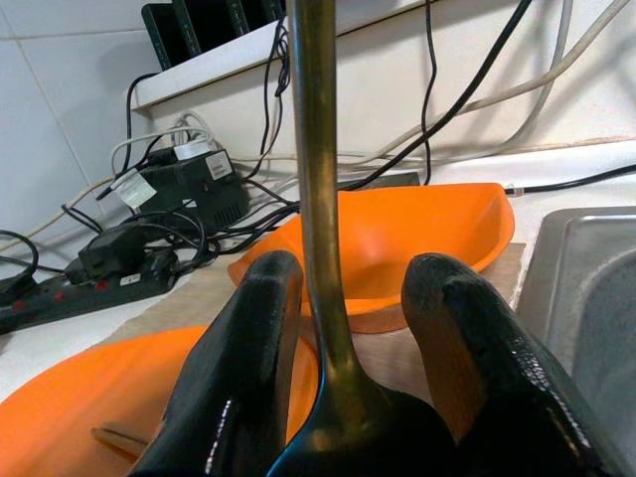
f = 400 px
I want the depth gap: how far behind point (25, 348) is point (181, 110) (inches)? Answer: 10.3 inches
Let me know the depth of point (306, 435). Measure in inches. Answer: 3.1 inches
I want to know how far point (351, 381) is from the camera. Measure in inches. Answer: 3.4 inches
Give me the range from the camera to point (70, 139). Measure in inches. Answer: 26.2 inches
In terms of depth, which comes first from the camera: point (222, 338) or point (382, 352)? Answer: point (222, 338)
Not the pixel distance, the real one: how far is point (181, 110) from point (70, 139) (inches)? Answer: 7.5 inches
